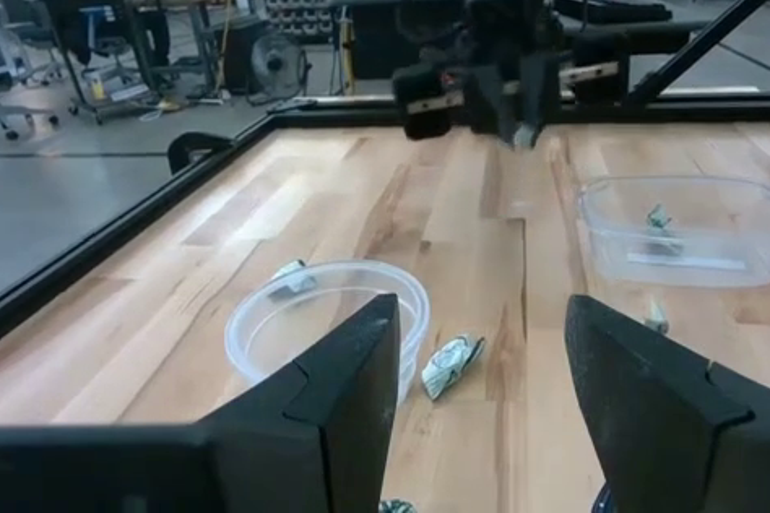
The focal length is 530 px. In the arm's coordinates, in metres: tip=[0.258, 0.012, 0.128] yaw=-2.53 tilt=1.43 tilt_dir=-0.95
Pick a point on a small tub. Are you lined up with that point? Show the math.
Small tub: pixel (704, 231)
Going straight down, the gripper lands: below the image
Offset right in the image ≈ 0.191 m
Offset up in the image ≈ 0.271 m
Image right, in the arm's axes = (cos(yaw), sin(yaw)) = (cos(-2.53), sin(-2.53)) = (-0.819, -0.574)
Image up, in the arm's axes = (-sin(yaw), cos(yaw)) = (0.574, -0.819)
Move = offset right * image right + offset up * image up = 0.191 * (-0.819, -0.574) + 0.271 * (0.574, -0.819) = (-0.001, -0.332) m
New position = tip + move = (0.258, 0.012) + (-0.001, -0.332) = (0.257, -0.320) m
Distance to move = sqrt((-0.001)^2 + (-0.332)^2) = 0.332 m
Lined up (within 0.02 m)? 0.332 >= 0.02, so no
